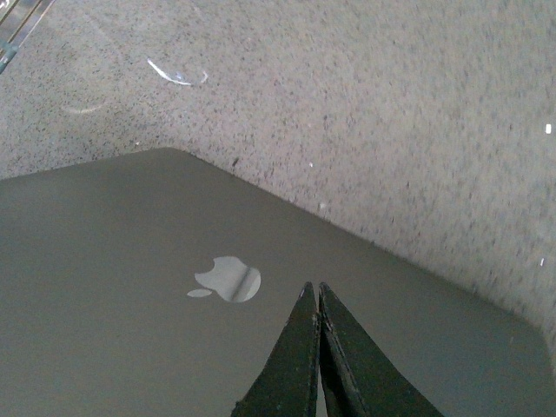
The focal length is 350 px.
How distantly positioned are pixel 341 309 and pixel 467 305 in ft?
0.535

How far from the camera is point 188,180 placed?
28.5cm

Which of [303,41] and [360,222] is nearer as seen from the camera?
[360,222]

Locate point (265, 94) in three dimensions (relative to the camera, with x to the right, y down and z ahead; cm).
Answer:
(-1.2, -10.4, 30.3)

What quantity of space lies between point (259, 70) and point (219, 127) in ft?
0.211

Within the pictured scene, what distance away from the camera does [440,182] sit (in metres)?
0.241

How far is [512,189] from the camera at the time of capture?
227 millimetres

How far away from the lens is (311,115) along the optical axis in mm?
285

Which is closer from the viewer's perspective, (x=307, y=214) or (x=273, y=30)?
(x=307, y=214)

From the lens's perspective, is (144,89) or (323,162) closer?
(323,162)

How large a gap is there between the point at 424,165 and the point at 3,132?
0.438 meters

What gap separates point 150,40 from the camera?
0.363 m

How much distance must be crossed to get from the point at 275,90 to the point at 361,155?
0.326 ft

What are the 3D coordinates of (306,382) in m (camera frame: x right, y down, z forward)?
(0.005, 0.031, 0.063)

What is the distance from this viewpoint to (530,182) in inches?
8.89

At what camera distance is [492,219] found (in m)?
0.225

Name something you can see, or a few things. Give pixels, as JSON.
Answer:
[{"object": "shiny apple logo", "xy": [228, 280]}, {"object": "lid", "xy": [114, 235]}]

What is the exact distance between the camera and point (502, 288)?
0.211 meters
